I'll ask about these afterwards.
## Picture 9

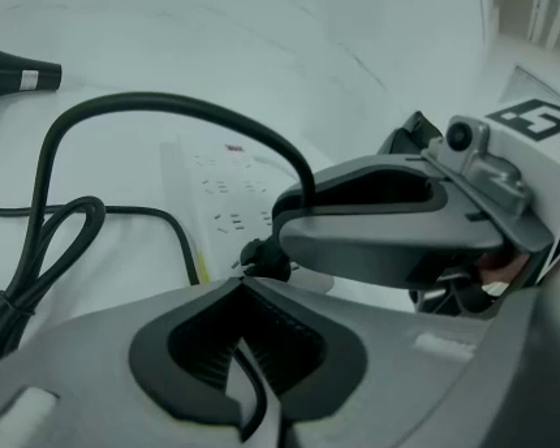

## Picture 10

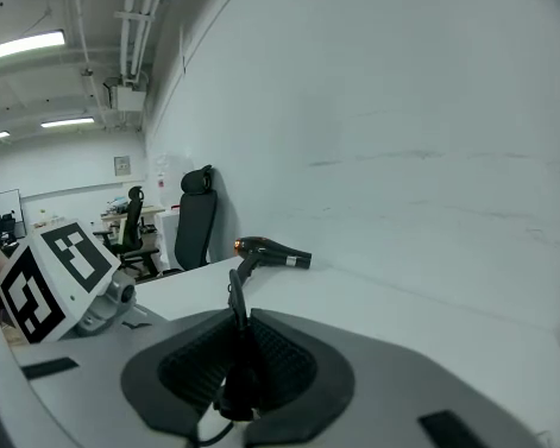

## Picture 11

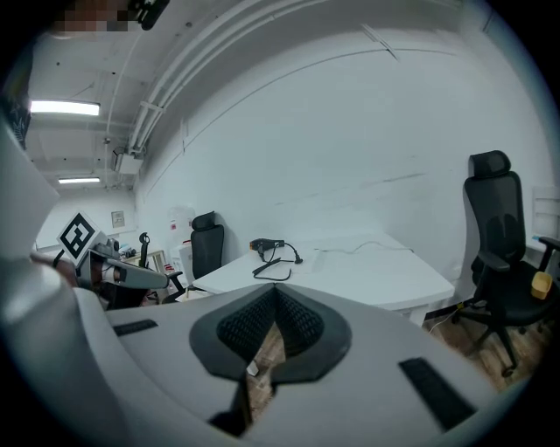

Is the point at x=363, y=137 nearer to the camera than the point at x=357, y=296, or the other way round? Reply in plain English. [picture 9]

Of the point at x=357, y=296 and the point at x=363, y=137, the lower depth value goes to the point at x=357, y=296.

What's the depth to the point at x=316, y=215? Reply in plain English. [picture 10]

Measured from the camera, the point at x=316, y=215 is 570 millimetres away.

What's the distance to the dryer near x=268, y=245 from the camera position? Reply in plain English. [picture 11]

The camera sees the dryer near x=268, y=245 at a depth of 889 millimetres.

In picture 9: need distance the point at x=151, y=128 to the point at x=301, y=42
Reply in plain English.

The estimated distance from the point at x=301, y=42 to the point at x=151, y=128 is 431 millimetres.

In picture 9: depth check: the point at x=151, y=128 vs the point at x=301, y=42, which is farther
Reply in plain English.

For the point at x=151, y=128 versus the point at x=301, y=42, the deeper object is the point at x=301, y=42.

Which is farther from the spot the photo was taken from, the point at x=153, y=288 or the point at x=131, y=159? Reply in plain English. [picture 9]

Of the point at x=153, y=288 and the point at x=131, y=159, the more remote from the camera is the point at x=131, y=159.

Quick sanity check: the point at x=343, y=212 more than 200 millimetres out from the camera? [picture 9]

no

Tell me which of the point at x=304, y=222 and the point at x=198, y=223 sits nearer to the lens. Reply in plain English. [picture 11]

Between the point at x=304, y=222 and the point at x=198, y=223, the one that comes first in depth is the point at x=304, y=222.

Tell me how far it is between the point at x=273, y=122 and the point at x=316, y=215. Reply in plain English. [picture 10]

Straight-line distance, the point at x=273, y=122 to the point at x=316, y=215: 383 millimetres.

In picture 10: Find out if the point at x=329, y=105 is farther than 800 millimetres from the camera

no

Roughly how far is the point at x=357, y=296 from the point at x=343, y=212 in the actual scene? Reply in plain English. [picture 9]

The actual distance between the point at x=357, y=296 and the point at x=343, y=212 is close to 169 millimetres.

